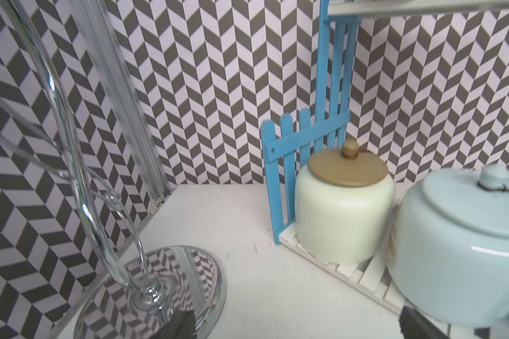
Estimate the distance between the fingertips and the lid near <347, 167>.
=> Around 20.0 cm.
